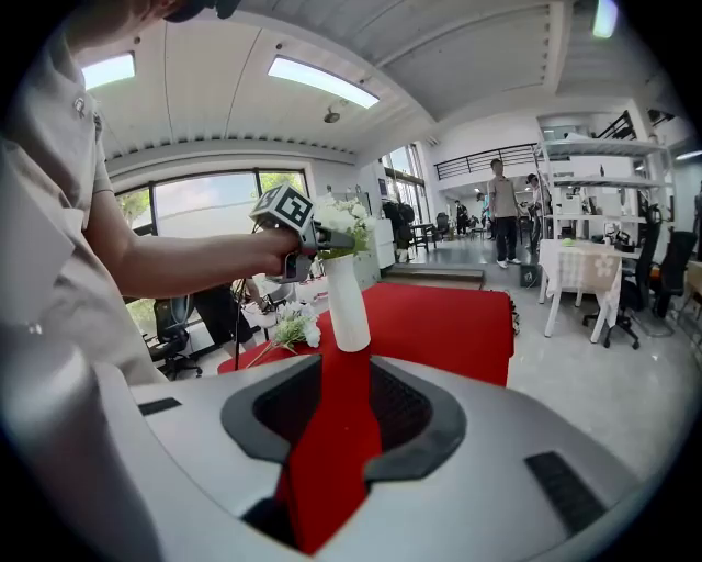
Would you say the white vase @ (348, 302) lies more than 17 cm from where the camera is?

Yes

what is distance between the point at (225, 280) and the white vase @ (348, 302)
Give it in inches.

About 9.7 in.

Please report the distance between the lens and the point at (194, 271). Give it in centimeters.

Roughly 17.8 cm.

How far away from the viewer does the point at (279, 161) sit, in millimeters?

2394 mm from the camera.

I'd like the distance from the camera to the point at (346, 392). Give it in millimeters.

About 280 mm from the camera.

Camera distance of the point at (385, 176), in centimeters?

It's roughly 412.8 cm from the lens.

